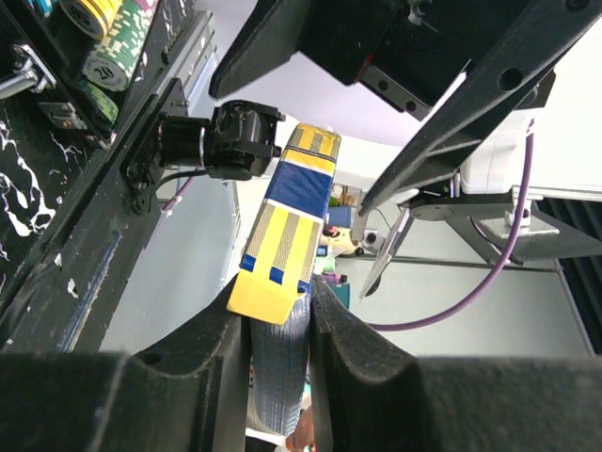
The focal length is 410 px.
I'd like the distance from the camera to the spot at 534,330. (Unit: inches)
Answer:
about 119.7 in
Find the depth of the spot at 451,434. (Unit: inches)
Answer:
about 1.2 in
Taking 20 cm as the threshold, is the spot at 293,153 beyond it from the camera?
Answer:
no
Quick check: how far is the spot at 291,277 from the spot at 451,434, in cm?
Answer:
about 7.5 cm
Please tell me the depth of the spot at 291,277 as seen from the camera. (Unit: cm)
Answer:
about 10.5 cm
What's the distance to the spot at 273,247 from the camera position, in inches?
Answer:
about 4.4 in
